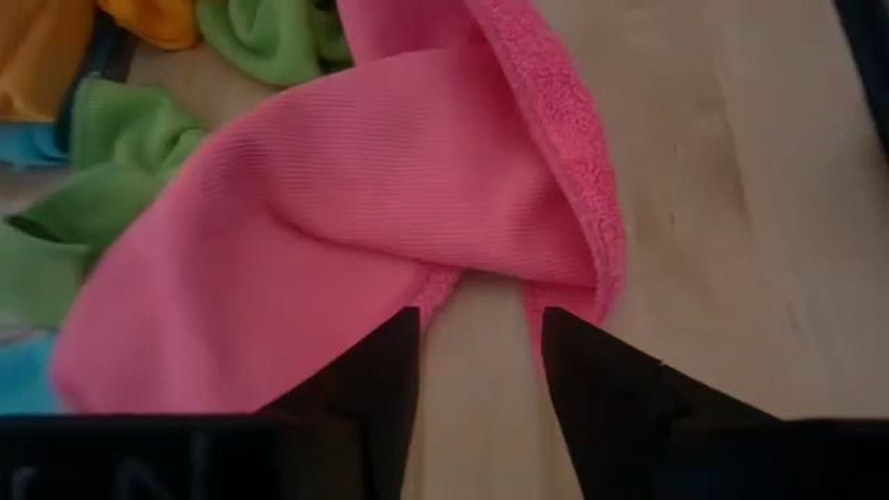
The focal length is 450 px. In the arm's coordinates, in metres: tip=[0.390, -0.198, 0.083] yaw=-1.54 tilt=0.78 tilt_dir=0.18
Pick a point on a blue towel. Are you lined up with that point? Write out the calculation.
Blue towel: pixel (29, 397)
Going straight down, the gripper lands at: (501, 382)
Error right in the image: about -0.220 m
Error up in the image: about -0.004 m
Image right, in the arm's axes = (cos(yaw), sin(yaw)) = (cos(-1.54), sin(-1.54)) = (0.031, -1.000)
Image up, in the arm's axes = (-sin(yaw), cos(yaw)) = (1.000, 0.031)
Move = error right * image right + error up * image up = -0.220 * (0.031, -1.000) + (-0.004) * (1.000, 0.031) = (-0.011, 0.220) m
New position = tip + move = (0.390, -0.198) + (-0.011, 0.220) = (0.379, 0.022) m
Length of the move = sqrt((-0.011)^2 + 0.220^2) = 0.220 m
Lined up (within 0.02 m)? 0.220 >= 0.02, so no
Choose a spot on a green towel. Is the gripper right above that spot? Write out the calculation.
Green towel: pixel (136, 136)
Going straight down, the gripper lands at: (501, 382)
Error right in the image: about -0.178 m
Error up in the image: about 0.120 m
Image right, in the arm's axes = (cos(yaw), sin(yaw)) = (cos(-1.54), sin(-1.54)) = (0.031, -1.000)
Image up, in the arm's axes = (-sin(yaw), cos(yaw)) = (1.000, 0.031)
Move = error right * image right + error up * image up = -0.178 * (0.031, -1.000) + 0.120 * (1.000, 0.031) = (0.114, 0.182) m
New position = tip + move = (0.390, -0.198) + (0.114, 0.182) = (0.504, -0.016) m
Length of the move = sqrt(0.114^2 + 0.182^2) = 0.215 m
Lined up (within 0.02 m)? 0.215 >= 0.02, so no
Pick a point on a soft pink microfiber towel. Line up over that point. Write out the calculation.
Soft pink microfiber towel: pixel (414, 171)
Going straight down, the gripper lands at: (501, 382)
Error right in the image: about -0.029 m
Error up in the image: about 0.074 m
Image right, in the arm's axes = (cos(yaw), sin(yaw)) = (cos(-1.54), sin(-1.54)) = (0.031, -1.000)
Image up, in the arm's axes = (-sin(yaw), cos(yaw)) = (1.000, 0.031)
Move = error right * image right + error up * image up = -0.029 * (0.031, -1.000) + 0.074 * (1.000, 0.031) = (0.073, 0.031) m
New position = tip + move = (0.390, -0.198) + (0.073, 0.031) = (0.463, -0.167) m
Length of the move = sqrt(0.073^2 + 0.031^2) = 0.079 m
Lined up already (within 0.02 m)? 0.079 >= 0.02, so no
